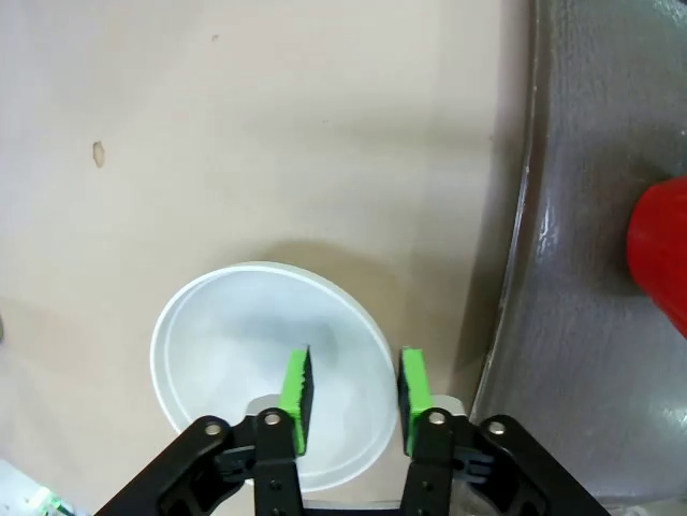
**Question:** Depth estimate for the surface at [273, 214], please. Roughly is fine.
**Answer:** approx. 188 mm

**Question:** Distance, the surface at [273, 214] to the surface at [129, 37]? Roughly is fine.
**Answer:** approx. 143 mm

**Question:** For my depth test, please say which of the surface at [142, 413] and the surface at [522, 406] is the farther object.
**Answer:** the surface at [142, 413]

